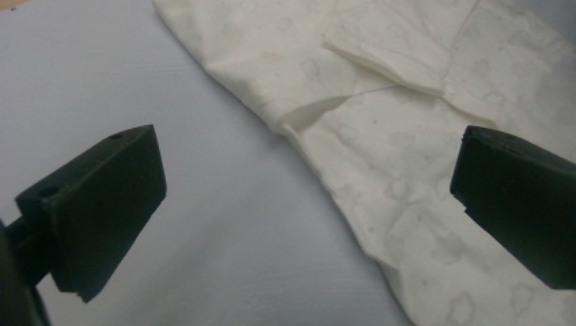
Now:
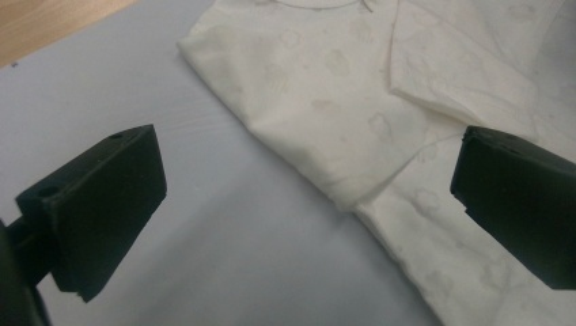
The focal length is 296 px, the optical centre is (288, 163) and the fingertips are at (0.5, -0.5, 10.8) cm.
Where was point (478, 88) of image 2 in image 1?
[400, 51]
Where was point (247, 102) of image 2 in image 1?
[205, 47]
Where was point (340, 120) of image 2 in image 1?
[278, 62]
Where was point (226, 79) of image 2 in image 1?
[190, 30]
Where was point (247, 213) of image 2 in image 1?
[197, 133]
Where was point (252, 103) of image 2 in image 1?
[209, 48]
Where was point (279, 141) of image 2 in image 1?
[226, 76]
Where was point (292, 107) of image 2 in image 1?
[243, 55]
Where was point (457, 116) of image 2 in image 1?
[380, 70]
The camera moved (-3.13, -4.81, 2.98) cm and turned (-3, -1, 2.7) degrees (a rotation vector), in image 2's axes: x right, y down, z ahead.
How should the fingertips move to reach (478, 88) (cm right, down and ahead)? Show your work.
Match in image 1: (400, 51)
Lens distortion: small
With the camera's turn undone = (400, 51) rotated by (3, 1, -2.7) degrees = (403, 27)
Disparity in x = 403 - 478 = -75 px
Pixels from centre = 403 - 288 = 115 px
Depth = (focal length * move right - pixels from centre * move ahead) / disparity = (296 * (-3.13) - 115 * 2.98) / (-75) = (-926.48 - 342.7) / (-75) = -1269.18 / (-75) = 16.9 cm
Right of the camera ≈ 11.0 cm
Down from the camera ≈ -4.3 cm
From the fingertips = (right, down, depth) - fingertips = (11.0, -4.3, 16.9) - (0.5, -0.5, 10.8) = (10.5, -3.8, 6.1) cm
If I closed now, would that point be between the fingertips? no
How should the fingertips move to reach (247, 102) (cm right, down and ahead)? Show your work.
Match in image 1: (205, 47)
Lens distortion: small
With the camera's turn undone = (205, 47) rotated by (3, 1, -2.7) degrees = (203, 33)
Disparity in y = 33 - 102 = -69 px
Pixels from centre = 33 - 163 = -130 px
Depth = (focal length * move down - pixels from centre * move ahead) / disparity = (296 * (-4.81) - (-130) * 2.98) / (-69) = (-1423.76 - (-387.4)) / (-69) = -1036.36 / (-69) = 15.0 cm
Right of the camera = (x - centre x) * depth / focal length = (247 - 288) * 15.0 / 296 = -2.1 cm
Down from the camera = (y - centre y) * depth / focal length = (102 - 163) * 15.0 / 296 = -3.1 cm
From the fingertips = (right, down, depth) - fingertips = (-2.1, -3.1, 15.0) - (0.5, -0.5, 10.8) = (-2.6, -2.6, 4.2) cm
If I closed now, would that point be between the fingertips? no
